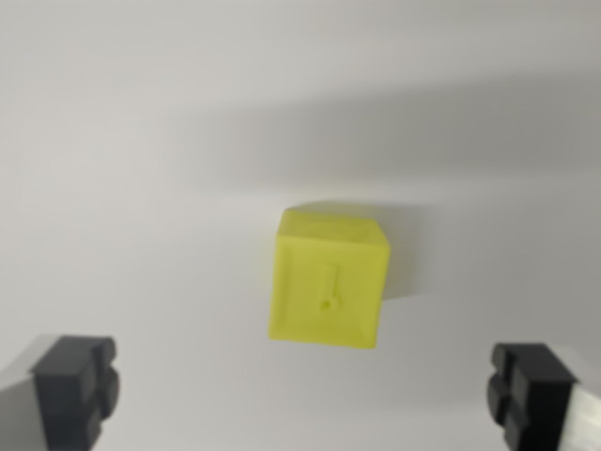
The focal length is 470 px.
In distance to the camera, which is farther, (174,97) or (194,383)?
(194,383)

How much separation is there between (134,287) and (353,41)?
186mm

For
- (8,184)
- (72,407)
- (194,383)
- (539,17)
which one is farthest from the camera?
(194,383)

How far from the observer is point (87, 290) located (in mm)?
284

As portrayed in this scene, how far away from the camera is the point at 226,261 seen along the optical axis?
27.8cm

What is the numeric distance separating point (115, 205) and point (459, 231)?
19.6cm

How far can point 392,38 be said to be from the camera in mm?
244

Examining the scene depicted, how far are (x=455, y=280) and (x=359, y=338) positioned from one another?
0.263 feet

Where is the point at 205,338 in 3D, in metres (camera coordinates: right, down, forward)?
(-0.063, 0.069, 0.292)

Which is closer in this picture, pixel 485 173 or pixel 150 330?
pixel 485 173

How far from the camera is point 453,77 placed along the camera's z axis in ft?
0.817

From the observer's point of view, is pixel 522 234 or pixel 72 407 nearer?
pixel 72 407

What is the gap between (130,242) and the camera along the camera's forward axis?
10.86 inches

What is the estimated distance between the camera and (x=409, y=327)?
29.0 centimetres

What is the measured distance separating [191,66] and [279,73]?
4.6cm

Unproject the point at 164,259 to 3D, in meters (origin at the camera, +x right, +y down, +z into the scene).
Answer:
(-0.084, 0.019, 0.279)

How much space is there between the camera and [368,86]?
25.0 centimetres

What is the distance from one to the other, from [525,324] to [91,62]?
28.6 centimetres

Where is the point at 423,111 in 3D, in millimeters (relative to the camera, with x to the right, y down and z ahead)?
(61, -62, 254)

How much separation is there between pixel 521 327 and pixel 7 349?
31.5 cm

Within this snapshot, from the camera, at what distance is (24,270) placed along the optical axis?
11.07 inches

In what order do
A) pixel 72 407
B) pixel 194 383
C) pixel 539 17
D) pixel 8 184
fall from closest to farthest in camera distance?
pixel 72 407, pixel 539 17, pixel 8 184, pixel 194 383

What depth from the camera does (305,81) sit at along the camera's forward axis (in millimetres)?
250
